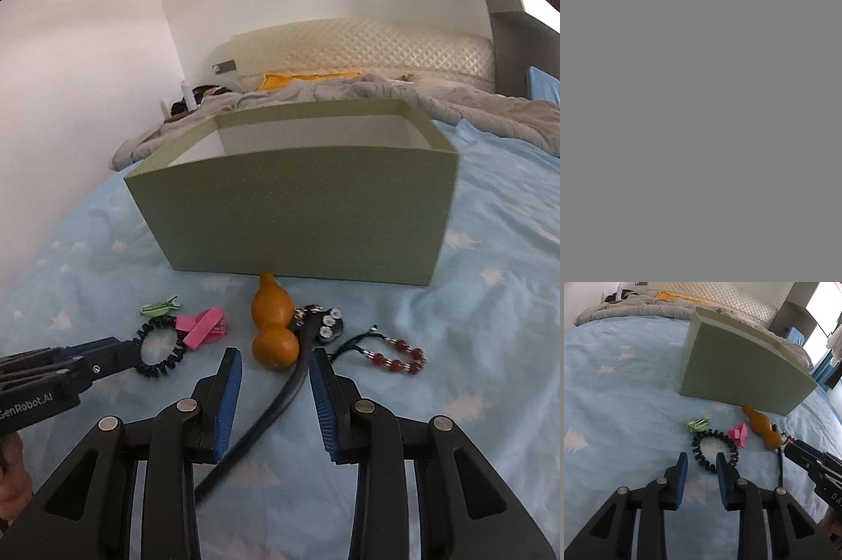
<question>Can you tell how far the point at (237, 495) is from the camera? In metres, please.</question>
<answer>0.099</answer>
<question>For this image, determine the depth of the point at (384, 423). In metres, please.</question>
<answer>0.068</answer>
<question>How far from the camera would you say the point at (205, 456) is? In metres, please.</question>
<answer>0.059</answer>
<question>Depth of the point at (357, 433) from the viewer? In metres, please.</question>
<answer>0.070</answer>
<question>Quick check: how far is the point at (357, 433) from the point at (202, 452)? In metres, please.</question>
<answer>0.046</answer>
